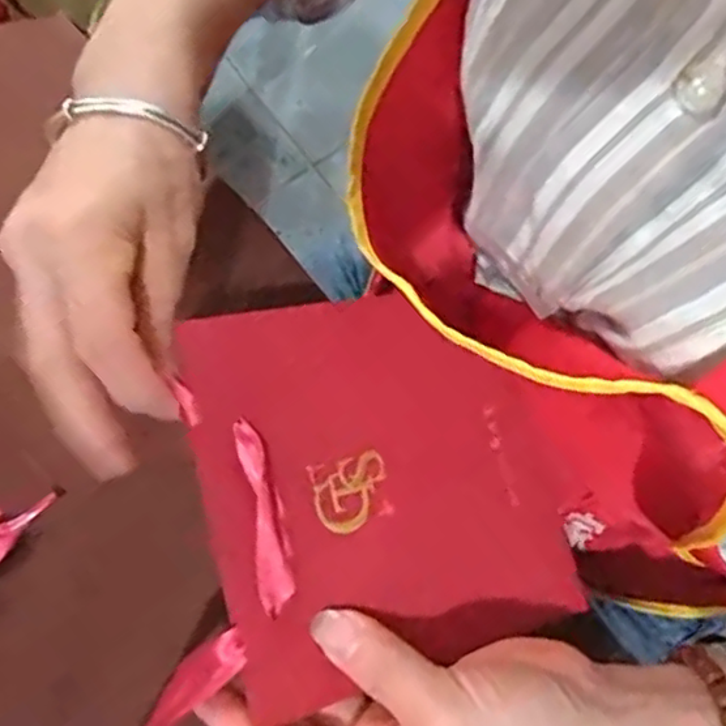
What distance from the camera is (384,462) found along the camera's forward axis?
28.5cm

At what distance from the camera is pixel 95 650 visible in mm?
328

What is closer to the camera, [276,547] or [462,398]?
[276,547]

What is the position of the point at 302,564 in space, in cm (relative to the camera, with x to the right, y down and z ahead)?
(-2.1, 7.1, 26.6)

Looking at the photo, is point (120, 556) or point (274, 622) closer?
point (274, 622)

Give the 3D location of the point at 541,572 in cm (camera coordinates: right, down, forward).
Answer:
(7.0, 8.3, 30.0)

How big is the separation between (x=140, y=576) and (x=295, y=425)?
0.380 ft

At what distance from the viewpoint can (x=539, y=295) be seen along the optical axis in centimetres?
24.0

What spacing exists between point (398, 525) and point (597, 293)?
124 millimetres

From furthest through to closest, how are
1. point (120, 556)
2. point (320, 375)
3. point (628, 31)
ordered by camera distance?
point (120, 556) → point (320, 375) → point (628, 31)

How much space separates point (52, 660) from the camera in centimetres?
32.6

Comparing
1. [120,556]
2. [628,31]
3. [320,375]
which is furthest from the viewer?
[120,556]

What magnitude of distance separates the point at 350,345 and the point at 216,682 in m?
0.125

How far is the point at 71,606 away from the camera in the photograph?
32.7 cm

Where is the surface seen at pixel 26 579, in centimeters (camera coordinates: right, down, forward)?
(-14.2, 9.1, 32.3)

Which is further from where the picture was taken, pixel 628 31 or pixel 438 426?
pixel 438 426

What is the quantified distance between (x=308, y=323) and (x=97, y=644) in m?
0.172

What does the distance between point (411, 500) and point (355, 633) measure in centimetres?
5.3

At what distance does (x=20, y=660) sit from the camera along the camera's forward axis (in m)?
0.324

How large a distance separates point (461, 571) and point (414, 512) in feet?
0.094

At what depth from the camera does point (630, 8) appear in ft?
0.562

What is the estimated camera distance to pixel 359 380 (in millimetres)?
287

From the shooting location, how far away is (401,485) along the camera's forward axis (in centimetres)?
28.7
